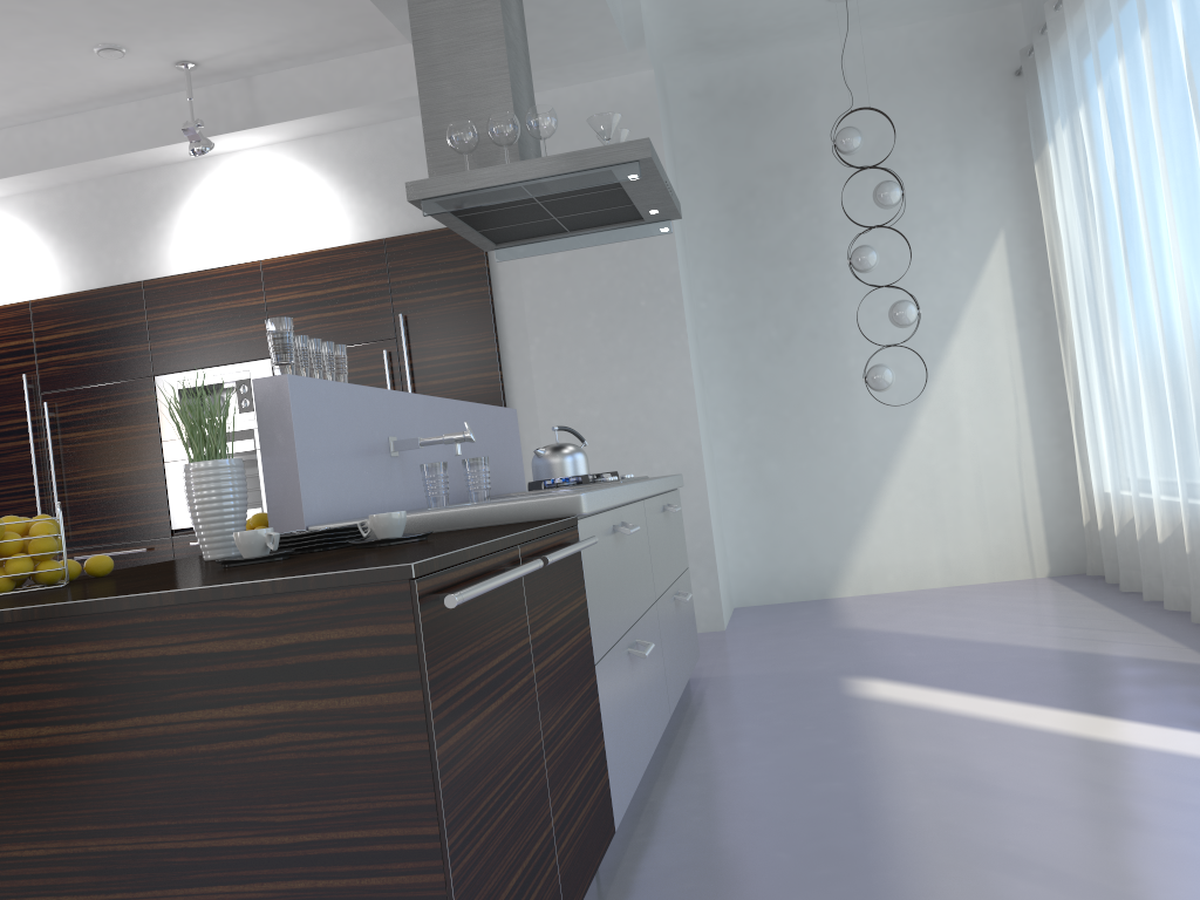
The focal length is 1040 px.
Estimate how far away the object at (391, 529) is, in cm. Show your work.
Edges: (348, 543), (424, 533)
Physical size ≈ 16.2 cm
Apparent size = √((424 - 348)² + (543 - 533)²) = 77 px
Distance from the camera = focal length · physical size / apparent size = 1040 · 16.2 / 77 = 218.8 cm
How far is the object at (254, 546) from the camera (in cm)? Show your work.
Edges: (220, 560), (294, 550)
Physical size ≈ 15.0 cm
Apparent size = √((294 - 220)² + (560 - 550)²) = 75 px
Distance from the camera = focal length · physical size / apparent size = 1040 · 15.0 / 75 = 208.0 cm
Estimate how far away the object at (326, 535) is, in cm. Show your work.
Edges: (278, 545), (364, 535)
Physical size ≈ 19.6 cm
Apparent size = √((364 - 278)² + (545 - 535)²) = 87 px
Distance from the camera = focal length · physical size / apparent size = 1040 · 19.6 / 87 = 234.3 cm
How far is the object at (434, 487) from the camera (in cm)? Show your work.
Edges: (433, 462), (438, 508)
Physical size ≈ 12.0 cm
Apparent size = √((438 - 433)² + (508 - 462)²) = 46 px
Distance from the camera = focal length · physical size / apparent size = 1040 · 12.0 / 46 = 271.3 cm
